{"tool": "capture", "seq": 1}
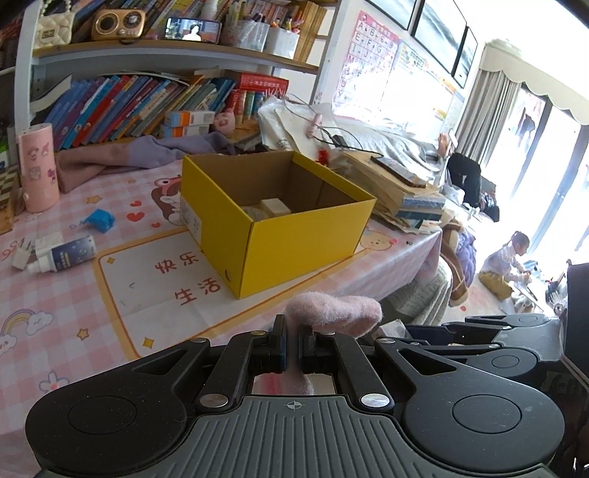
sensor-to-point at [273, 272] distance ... 0.352 metres
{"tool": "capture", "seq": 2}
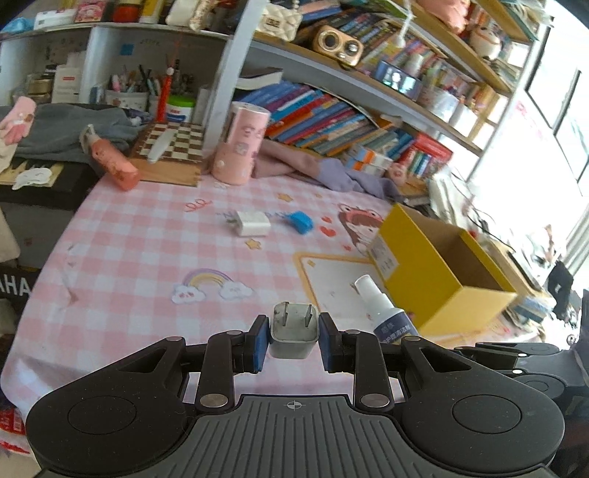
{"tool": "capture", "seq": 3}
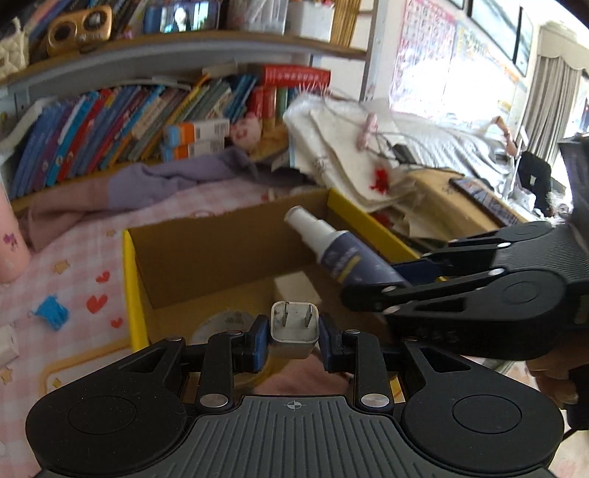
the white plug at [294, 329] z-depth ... 0.131 metres
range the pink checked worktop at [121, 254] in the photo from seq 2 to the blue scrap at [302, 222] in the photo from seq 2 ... 0.299 metres
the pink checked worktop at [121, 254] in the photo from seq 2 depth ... 0.302 metres
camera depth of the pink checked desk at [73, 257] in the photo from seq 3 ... 0.331 metres
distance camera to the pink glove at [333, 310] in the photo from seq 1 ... 0.123 metres
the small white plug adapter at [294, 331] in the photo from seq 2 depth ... 0.130 metres
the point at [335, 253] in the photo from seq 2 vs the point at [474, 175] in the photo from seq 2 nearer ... The point at [335, 253] in the photo from seq 2
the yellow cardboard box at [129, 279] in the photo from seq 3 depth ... 0.174 metres
